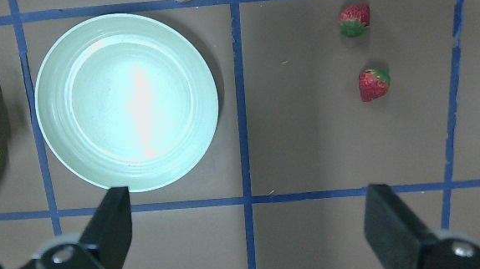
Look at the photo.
Question: To centre the strawberry at (354, 18) in the shot, which way should the camera pan, left or right?
A. right B. left
Answer: A.

Question: The plate at (127, 95) lands on which side, right or left, if the image is flipped top-to-bottom?
A. left B. right
Answer: A.

Question: If you swept your gaze across the photo from one side edge to the other, which edge, right or left, should you start from to reach the plate at (127, 95) as late as possible?
A. left B. right
Answer: B.

